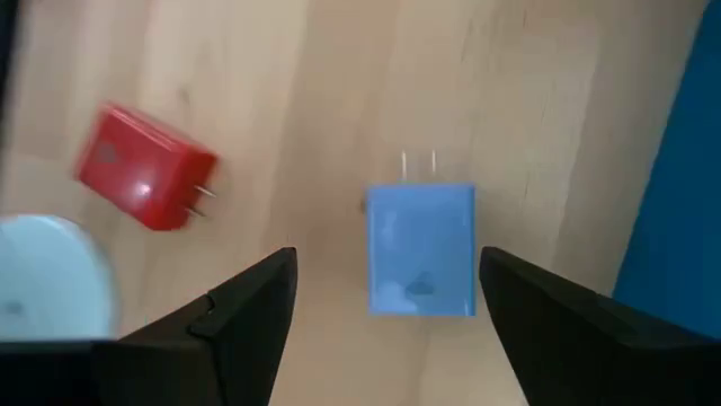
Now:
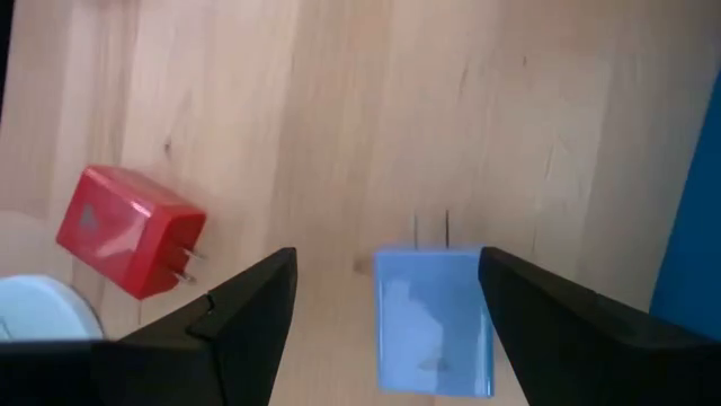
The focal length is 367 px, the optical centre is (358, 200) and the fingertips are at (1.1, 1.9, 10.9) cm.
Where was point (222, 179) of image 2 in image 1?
[235, 124]
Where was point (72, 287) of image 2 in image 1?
[84, 226]
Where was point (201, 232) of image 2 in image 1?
[213, 172]
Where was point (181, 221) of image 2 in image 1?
[197, 158]
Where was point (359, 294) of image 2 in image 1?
[357, 232]
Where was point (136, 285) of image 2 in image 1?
[153, 216]
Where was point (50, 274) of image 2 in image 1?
[62, 214]
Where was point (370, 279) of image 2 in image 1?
[365, 214]
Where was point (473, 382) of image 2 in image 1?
[457, 303]
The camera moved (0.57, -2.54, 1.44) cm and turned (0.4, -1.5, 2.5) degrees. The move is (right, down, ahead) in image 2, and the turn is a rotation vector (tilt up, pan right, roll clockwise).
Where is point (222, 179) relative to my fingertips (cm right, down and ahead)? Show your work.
In image 1: (235, 124)
Lens distortion: small
With the camera's turn undone = (235, 124) rotated by (-0.4, 1.5, -2.5) degrees = (243, 132)
Parallax in y = 132 − 179 = -47 px
Pixels from centre = 132 − 200 = -68 px
Depth = (focal length × move down − pixels from centre × move ahead) ÷ parallax = (367 × (-2.54) − (-68) × 1.44) ÷ (-47) = (-932.18 − (-97.92)) ÷ (-47) = -834.26 ÷ (-47) = 17.8 cm
Right of the camera = (x − centre x) × depth ÷ focal length = (222 − 358) × 17.8 ÷ 367 = -6.6 cm
Down from the camera = (y − centre y) × depth ÷ focal length = (179 − 200) × 17.8 ÷ 367 = -1.0 cm
From the fingertips = (right, down, depth) − fingertips = (-6.6, -1.0, 17.8) − (1.1, 1.9, 10.9) = (-7.7, -2.9, 6.9) cm
Would closing now pinch that exact spot? no
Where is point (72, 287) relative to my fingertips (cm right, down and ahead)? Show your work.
In image 1: (84, 226)
Lens distortion: small
With the camera's turn undone = (84, 226) rotated by (-0.4, 1.5, -2.5) degrees = (100, 240)
Parallax in y = 240 − 287 = -47 px
Pixels from centre = 240 − 200 = 40 px
Depth = (focal length × move down − pixels from centre × move ahead) ÷ parallax = (367 × (-2.54) − 40 × 1.44) ÷ (-47) = (-932.18 − 57.6) ÷ (-47) = -989.78 ÷ (-47) = 21.1 cm
Right of the camera ≈ -16.6 cm
Down from the camera ≈ 5.1 cm
From the fingertips = (right, down, depth) − fingertips = (-16.6, 5.1, 21.1) − (1.1, 1.9, 10.9) = (-17.7, 3.2, 10.2) cm
Would closing now pinch that exact spot? no
